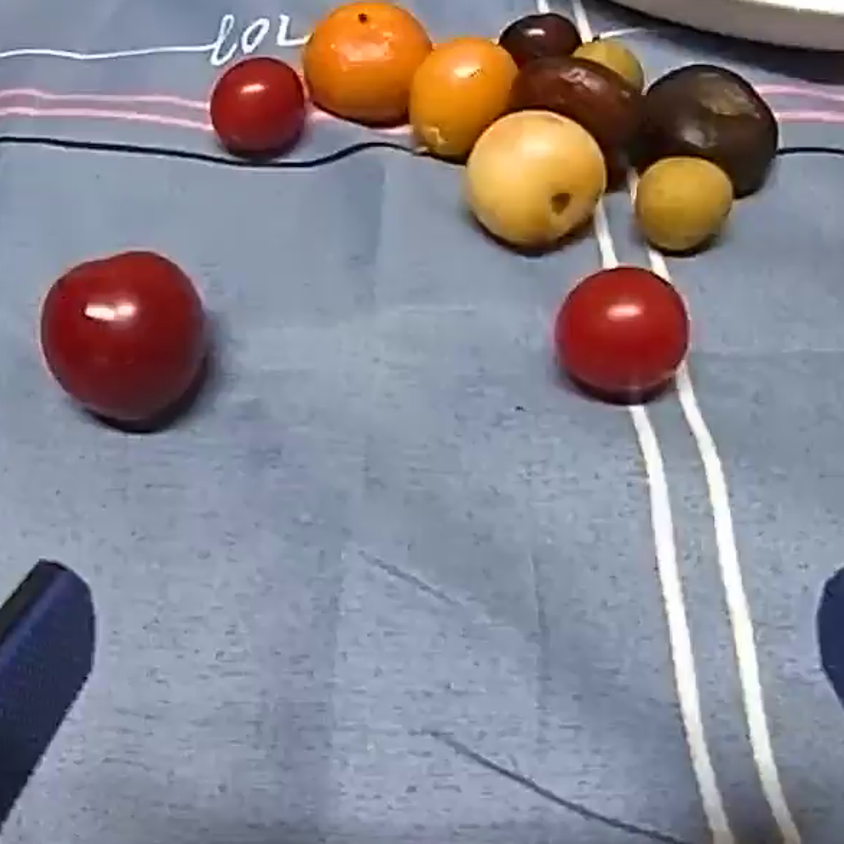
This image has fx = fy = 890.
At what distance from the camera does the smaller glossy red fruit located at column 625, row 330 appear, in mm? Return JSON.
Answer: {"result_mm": 201}
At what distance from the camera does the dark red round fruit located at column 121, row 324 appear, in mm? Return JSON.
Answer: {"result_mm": 193}
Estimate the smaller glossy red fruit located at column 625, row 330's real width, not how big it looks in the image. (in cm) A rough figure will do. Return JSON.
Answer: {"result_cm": 3}
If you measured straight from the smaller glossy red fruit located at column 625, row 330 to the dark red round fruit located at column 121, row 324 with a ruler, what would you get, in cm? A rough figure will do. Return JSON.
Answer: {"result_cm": 12}
